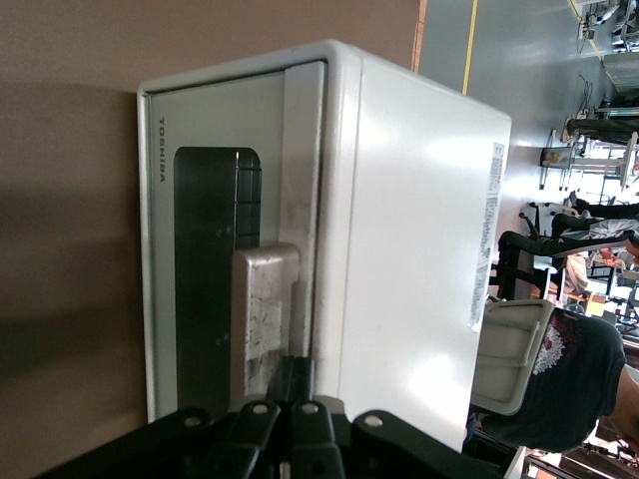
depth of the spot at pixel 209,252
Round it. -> ~11in.
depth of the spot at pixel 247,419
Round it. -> ~4in.
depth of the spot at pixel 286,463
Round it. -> ~5in.
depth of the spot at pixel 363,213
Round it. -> ~7in.
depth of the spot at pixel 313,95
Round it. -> ~6in.
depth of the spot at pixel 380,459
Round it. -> ~4in.
